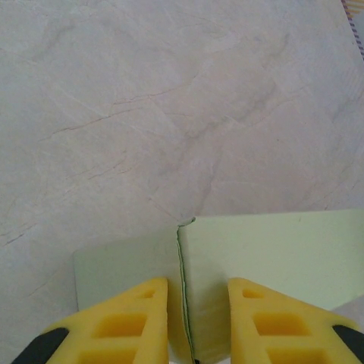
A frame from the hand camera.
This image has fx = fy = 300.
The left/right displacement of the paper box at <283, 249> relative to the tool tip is 3.3 centimetres to the right.
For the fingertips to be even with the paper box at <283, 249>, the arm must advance 2.2 centimetres.
